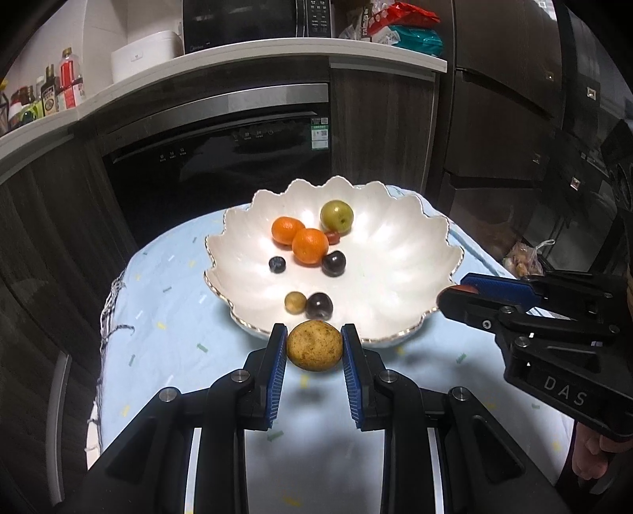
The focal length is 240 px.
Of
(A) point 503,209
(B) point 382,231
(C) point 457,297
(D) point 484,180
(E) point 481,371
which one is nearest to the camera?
(C) point 457,297

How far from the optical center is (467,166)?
565mm

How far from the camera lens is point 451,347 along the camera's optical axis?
0.215m

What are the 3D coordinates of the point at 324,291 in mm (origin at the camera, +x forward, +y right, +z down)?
(277, 13, 26)

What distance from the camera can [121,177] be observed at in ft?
1.445

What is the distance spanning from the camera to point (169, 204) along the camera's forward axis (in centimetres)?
54.1

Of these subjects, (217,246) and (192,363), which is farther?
(217,246)

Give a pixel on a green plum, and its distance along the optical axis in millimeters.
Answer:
(336, 215), 326 millimeters

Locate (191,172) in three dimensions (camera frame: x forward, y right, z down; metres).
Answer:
(0.509, -0.298, -0.236)

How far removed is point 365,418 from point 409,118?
2.344 feet

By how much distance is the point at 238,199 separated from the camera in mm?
596

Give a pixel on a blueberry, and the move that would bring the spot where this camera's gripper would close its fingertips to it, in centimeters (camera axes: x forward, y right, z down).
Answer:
(277, 263), offset (16.6, -4.4, -4.1)

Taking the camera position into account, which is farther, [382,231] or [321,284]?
[382,231]

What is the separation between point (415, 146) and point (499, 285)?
644 mm

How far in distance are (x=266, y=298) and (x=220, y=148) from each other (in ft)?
1.382

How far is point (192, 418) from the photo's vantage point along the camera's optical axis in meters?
0.063

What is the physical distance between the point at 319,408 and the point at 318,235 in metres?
0.191

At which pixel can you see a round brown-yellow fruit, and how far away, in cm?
(314, 346), 10.4 cm

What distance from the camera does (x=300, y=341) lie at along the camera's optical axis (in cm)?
10.7

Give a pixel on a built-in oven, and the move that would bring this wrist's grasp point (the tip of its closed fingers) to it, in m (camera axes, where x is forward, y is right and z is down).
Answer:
(221,157), offset (0.379, -0.220, -0.301)

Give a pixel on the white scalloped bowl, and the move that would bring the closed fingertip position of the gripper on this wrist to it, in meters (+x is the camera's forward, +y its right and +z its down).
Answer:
[404,252], offset (0.177, 0.121, -0.056)

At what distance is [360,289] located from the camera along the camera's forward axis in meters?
0.276
